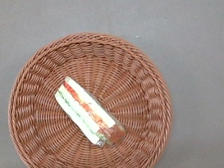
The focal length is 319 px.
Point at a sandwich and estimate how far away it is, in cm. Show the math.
Location: (89, 113)
Edge pixels: (77, 125), (98, 103)
Apparent size = √((98 − 77)² + (125 − 103)²) = 30 px
Physical size ≈ 5.0 cm
Distance from the camera = focal length × physical size ÷ apparent size = 319 × 5.0 ÷ 30 = 53.2 cm
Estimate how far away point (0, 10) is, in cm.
60.9
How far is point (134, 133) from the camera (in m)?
0.61
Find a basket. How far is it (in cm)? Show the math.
Location: (34, 133)
Edge pixels: (8, 114), (171, 114)
Apparent size = 171 − 8 = 163 px
Physical size ≈ 29.1 cm
Distance from the camera = focal length × physical size ÷ apparent size = 319 × 29.1 ÷ 163 = 57.0 cm
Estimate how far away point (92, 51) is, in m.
0.58
